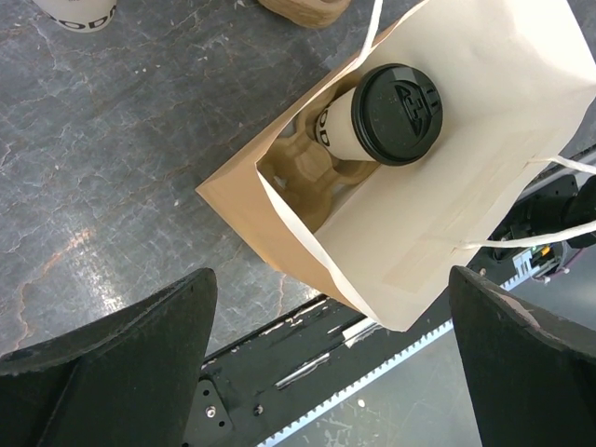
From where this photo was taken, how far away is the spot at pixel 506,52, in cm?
27.2
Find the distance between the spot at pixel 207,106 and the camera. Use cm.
42.7
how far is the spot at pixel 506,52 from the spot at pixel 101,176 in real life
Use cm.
36.5
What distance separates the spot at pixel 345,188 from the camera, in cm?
43.6
